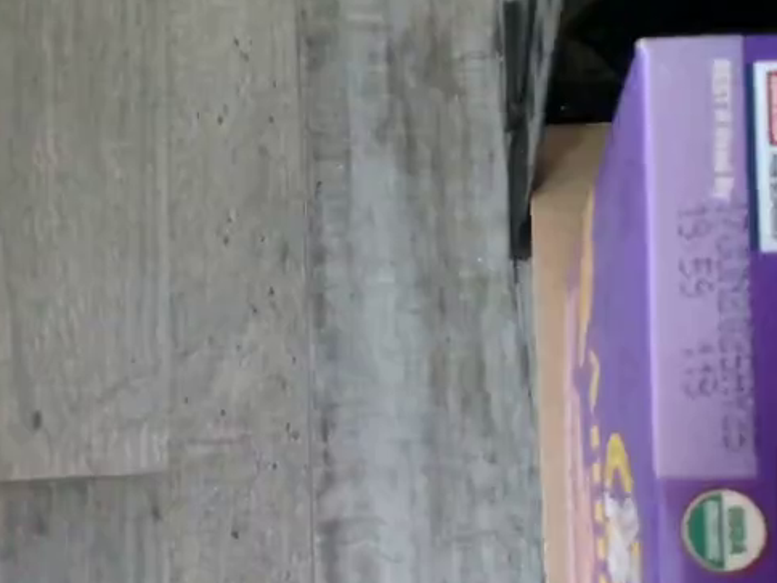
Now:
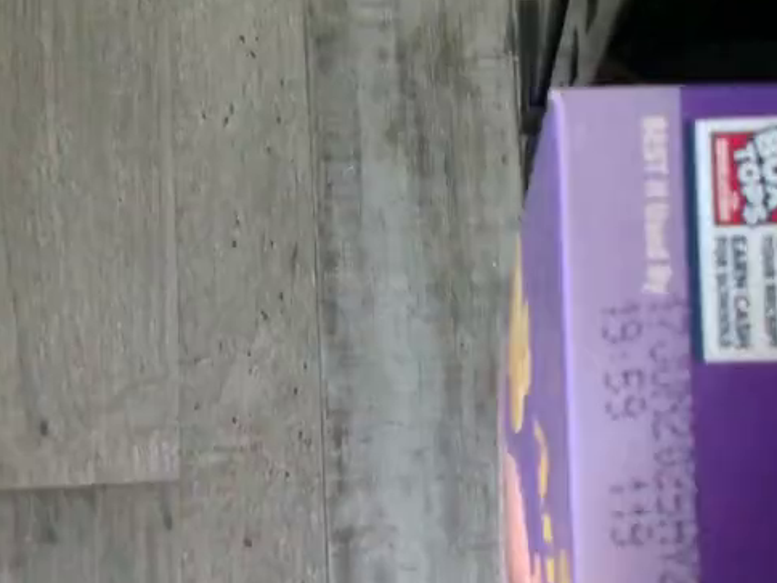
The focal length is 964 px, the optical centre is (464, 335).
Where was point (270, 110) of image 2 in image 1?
[262, 110]
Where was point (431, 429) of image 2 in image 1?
[417, 421]
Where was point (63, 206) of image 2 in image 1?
[60, 203]
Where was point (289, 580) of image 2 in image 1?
[275, 571]
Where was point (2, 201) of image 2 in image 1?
[1, 199]
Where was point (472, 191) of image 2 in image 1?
[459, 188]
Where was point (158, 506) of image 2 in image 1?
[146, 497]
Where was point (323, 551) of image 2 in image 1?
[309, 542]
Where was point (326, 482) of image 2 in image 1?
[313, 474]
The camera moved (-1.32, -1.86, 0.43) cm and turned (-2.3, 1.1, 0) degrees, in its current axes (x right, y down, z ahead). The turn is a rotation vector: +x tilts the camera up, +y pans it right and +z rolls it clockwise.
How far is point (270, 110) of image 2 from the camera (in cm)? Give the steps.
Match in image 1: (262, 110)
Lens distortion: small
Without the rotation = (262, 110) rotated by (2.3, -1.1, 0) degrees = (240, 68)
Disparity in y = 68 - 110 = -42 px
Pixels from centre = 68 - 335 = -267 px
Depth = (focal length × move down - pixels from centre × move ahead) / disparity = (964 × (-1.86) - (-267) × 0.43) / (-42) = (-1793.04 - (-114.81)) / (-42) = -1678.23 / (-42) = 40.0 cm
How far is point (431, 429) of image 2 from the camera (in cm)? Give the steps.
Match in image 1: (417, 421)
Lens distortion: small
Without the rotation = (417, 421) rotated by (2.3, -1.1, 0) degrees = (399, 382)
Disparity in y = 382 - 429 = -47 px
Pixels from centre = 382 - 335 = 47 px
Depth = (focal length × move down - pixels from centre × move ahead) / disparity = (964 × (-1.86) - 47 × 0.43) / (-47) = (-1793.04 - 20.21) / (-47) = -1813.25 / (-47) = 38.6 cm
